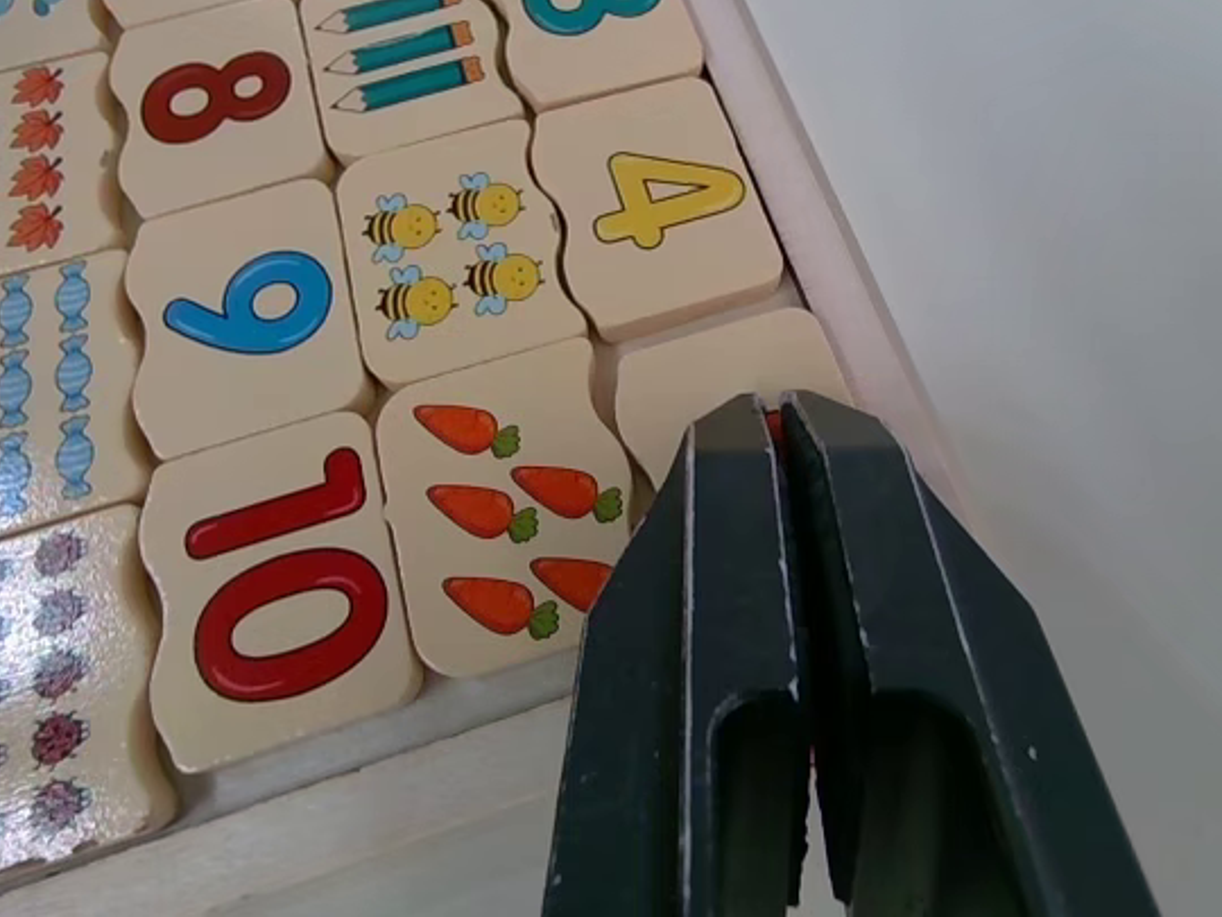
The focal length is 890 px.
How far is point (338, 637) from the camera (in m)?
0.10
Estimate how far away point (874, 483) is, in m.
0.07
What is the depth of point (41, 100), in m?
0.13
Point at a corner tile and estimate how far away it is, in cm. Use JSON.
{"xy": [702, 374], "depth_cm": 10.9}
